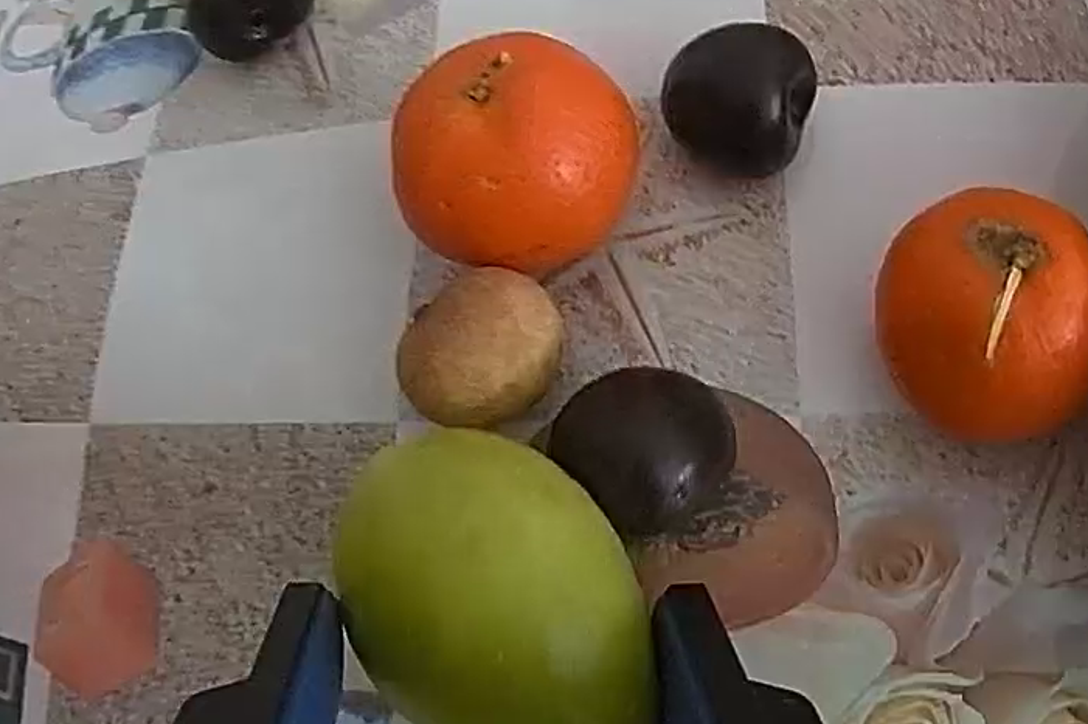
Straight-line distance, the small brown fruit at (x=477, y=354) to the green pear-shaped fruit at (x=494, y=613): 2 in.
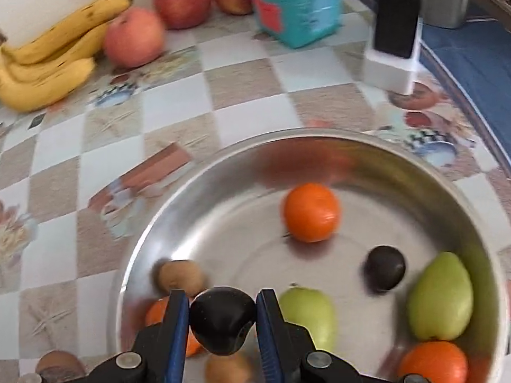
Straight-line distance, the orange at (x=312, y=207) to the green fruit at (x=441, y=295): 4 in.
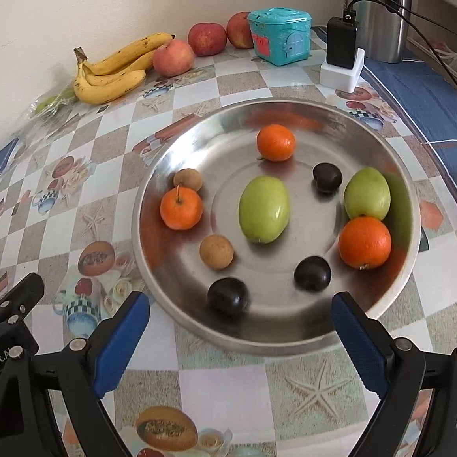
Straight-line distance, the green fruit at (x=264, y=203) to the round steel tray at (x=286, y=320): 3 in.
